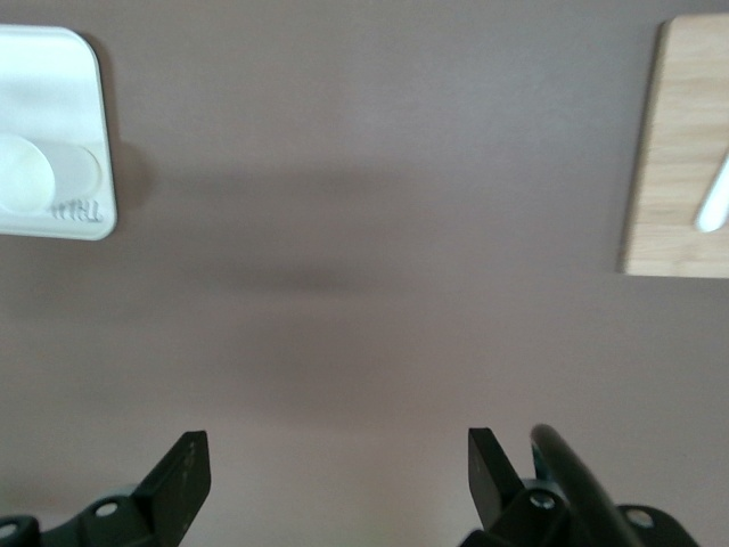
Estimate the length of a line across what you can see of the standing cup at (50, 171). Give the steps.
True size ~ 6.4 cm
Edges: (50, 141), (50, 206)
Apparent size = 206 - 141 = 65 px
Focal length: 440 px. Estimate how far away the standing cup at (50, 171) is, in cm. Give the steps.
Distance from the camera = focal length * true size / apparent size = 440 * 6.4 / 65 = 43.3 cm
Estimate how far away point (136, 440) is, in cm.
60.5
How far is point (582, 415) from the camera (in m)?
0.52
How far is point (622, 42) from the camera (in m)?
0.41
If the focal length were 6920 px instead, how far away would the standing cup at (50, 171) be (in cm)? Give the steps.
Distance from the camera = focal length * true size / apparent size = 6920 * 6.4 / 65 = 681.4 cm
